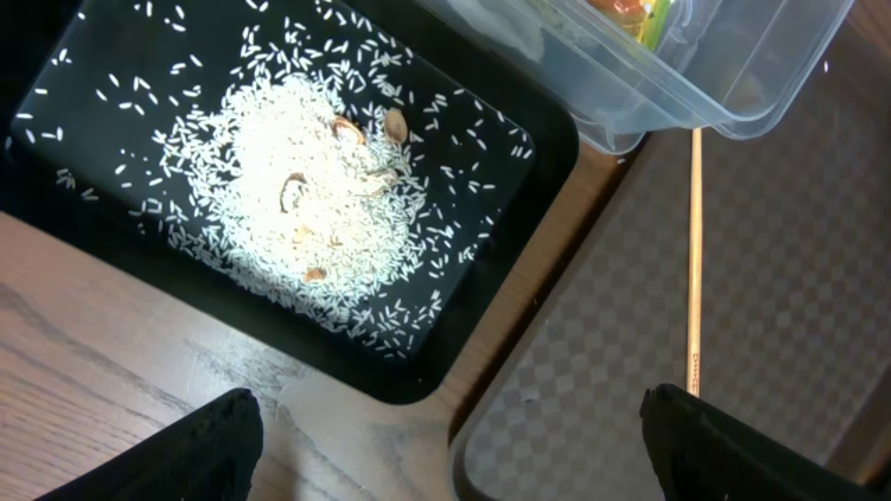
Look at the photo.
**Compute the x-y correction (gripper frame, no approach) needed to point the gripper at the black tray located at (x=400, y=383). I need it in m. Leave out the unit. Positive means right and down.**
(-0.028, 0.115)

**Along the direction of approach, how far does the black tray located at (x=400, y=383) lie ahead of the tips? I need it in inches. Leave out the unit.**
5.3

